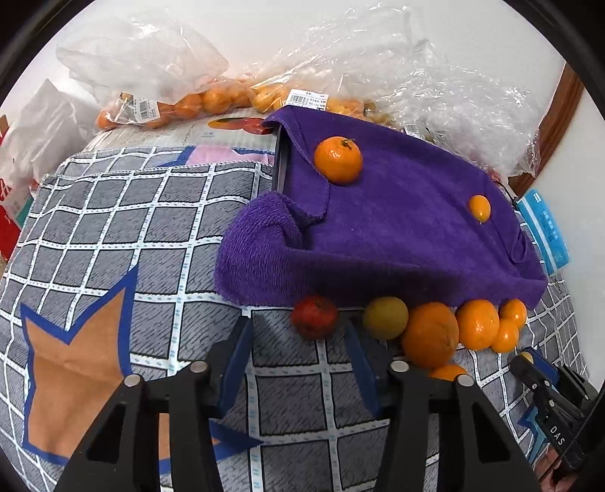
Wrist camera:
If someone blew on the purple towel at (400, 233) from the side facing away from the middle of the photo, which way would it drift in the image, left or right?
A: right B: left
B

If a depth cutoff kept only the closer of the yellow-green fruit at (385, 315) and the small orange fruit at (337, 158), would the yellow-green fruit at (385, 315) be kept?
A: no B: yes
B

